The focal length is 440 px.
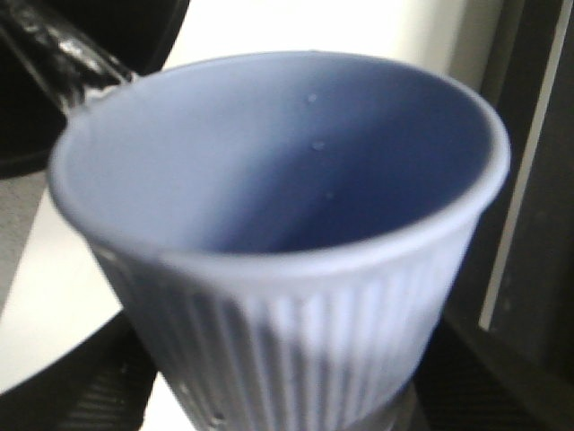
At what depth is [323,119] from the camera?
0.120 m

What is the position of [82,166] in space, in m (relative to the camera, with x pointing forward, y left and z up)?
(0.084, 0.040, 0.008)

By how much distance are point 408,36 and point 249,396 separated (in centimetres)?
35.7

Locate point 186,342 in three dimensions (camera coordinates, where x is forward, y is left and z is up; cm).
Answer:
(7.0, 1.7, -2.2)

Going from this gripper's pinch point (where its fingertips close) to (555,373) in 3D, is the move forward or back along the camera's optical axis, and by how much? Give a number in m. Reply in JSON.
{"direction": "forward", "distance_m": 0.168}

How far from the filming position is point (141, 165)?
101 millimetres

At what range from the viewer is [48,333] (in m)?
0.360

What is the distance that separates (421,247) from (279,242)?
0.075 metres

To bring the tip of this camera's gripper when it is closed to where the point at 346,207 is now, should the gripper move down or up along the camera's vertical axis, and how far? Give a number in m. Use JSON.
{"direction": "up", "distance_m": 0.031}

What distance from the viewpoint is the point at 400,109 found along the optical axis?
0.108 m

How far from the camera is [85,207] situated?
71 mm

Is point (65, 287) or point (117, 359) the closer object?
point (117, 359)

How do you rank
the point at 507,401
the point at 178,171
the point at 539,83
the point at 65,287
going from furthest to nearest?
the point at 65,287, the point at 539,83, the point at 178,171, the point at 507,401

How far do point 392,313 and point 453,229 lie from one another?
1.6 cm

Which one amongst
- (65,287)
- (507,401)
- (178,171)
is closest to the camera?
(507,401)

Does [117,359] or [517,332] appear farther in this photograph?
[517,332]

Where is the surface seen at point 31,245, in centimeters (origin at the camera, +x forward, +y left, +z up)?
(36.8, 21.5, -3.3)

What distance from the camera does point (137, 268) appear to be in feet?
0.202

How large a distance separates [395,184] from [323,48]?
28.4 centimetres

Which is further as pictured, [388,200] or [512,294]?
[512,294]

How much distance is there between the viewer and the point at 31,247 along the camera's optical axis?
0.368 m

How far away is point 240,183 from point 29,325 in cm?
32.7

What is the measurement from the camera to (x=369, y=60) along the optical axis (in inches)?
4.41

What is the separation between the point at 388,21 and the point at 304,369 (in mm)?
358

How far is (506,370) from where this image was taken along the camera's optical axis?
3.06 inches

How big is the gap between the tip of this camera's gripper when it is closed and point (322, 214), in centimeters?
3.3

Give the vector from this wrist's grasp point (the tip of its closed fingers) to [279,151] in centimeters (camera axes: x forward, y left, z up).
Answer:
(0.6, 0.4, 4.7)
